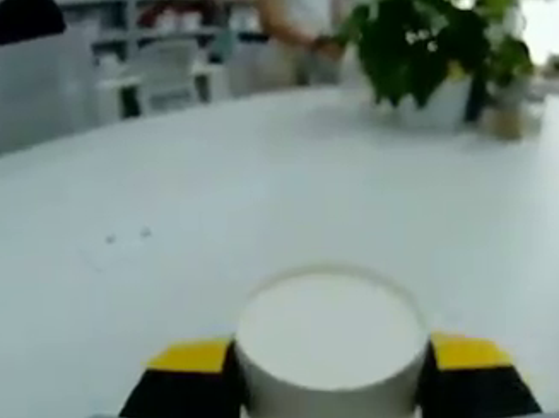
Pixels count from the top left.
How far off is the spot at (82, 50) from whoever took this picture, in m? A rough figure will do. 0.76 metres
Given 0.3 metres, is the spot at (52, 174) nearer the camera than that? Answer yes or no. No
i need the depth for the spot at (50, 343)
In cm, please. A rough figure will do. 19 centimetres
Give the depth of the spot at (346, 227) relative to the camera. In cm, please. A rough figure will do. 31 centimetres
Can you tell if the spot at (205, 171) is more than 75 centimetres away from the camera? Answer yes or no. No
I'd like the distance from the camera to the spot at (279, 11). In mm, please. 1315 millimetres
